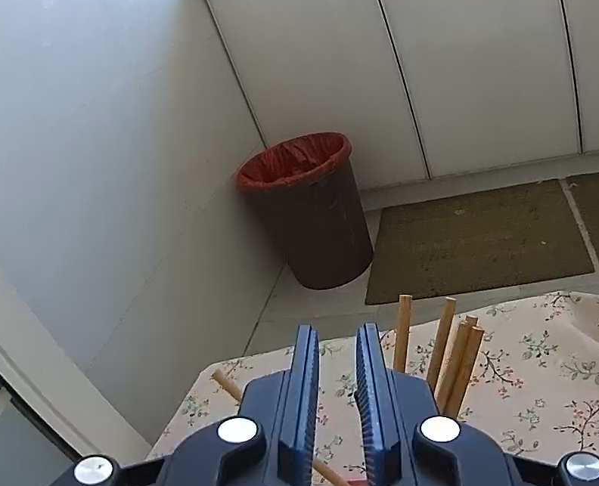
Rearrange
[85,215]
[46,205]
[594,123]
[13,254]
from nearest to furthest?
[13,254]
[46,205]
[85,215]
[594,123]

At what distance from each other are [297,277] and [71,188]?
623mm

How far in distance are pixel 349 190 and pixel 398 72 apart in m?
0.303

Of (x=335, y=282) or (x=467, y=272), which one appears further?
(x=335, y=282)

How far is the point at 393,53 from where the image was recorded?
3.231ft

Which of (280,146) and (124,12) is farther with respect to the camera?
(280,146)

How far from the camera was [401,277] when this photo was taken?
1021 millimetres

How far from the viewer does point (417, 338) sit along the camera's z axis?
49.5cm

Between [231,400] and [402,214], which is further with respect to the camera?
[402,214]

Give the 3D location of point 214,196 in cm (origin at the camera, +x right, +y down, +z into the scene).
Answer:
(-18.3, -9.8, 98.9)

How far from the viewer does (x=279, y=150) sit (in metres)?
1.123

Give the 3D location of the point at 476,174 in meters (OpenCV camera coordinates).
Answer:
(0.452, -0.176, 1.130)

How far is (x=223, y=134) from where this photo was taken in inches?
41.25

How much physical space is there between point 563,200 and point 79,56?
1.088 m

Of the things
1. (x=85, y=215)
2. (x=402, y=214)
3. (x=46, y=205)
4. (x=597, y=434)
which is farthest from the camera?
(x=402, y=214)

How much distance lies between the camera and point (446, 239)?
1.071m

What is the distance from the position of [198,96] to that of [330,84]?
32.0 centimetres

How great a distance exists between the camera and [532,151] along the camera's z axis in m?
1.038

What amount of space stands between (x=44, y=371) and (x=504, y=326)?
494 mm

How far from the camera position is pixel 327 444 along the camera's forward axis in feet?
1.448

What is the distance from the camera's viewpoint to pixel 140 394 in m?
0.706

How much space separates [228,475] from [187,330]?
81.2cm

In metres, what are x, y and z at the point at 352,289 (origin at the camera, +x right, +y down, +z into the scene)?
(0.119, 0.106, 1.059)
